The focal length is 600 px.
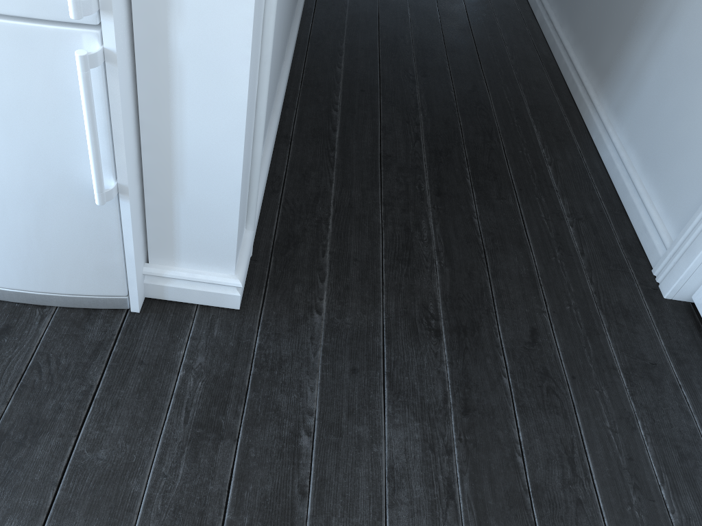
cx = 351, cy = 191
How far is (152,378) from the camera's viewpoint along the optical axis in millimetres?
1462

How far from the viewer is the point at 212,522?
1248 millimetres

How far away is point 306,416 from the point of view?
146cm

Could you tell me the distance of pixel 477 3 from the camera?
11.8 feet

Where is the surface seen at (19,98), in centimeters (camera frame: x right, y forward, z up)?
(-63, 114, 18)

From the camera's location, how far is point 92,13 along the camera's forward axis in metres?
1.02

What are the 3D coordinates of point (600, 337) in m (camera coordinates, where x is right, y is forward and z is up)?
(0.75, 1.81, -0.44)

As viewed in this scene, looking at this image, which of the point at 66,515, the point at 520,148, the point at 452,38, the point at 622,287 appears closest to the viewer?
the point at 66,515

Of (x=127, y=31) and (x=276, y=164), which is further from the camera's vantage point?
(x=276, y=164)

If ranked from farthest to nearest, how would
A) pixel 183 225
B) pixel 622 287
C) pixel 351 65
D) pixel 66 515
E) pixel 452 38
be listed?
pixel 452 38, pixel 351 65, pixel 622 287, pixel 183 225, pixel 66 515

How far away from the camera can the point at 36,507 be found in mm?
1214

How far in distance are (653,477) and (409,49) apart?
2107 millimetres

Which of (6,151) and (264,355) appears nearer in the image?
(6,151)

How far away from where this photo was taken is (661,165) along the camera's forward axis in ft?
7.07

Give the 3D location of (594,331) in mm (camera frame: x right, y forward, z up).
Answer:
(736, 1824, -424)

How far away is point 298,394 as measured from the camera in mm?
1499

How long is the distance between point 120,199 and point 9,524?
67 centimetres

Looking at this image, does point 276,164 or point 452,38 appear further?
point 452,38

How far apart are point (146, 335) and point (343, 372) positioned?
20.4 inches

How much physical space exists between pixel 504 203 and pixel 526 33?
1.57 metres

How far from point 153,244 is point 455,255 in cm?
95

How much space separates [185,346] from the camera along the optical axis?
154 cm

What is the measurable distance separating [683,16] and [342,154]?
1.32 m
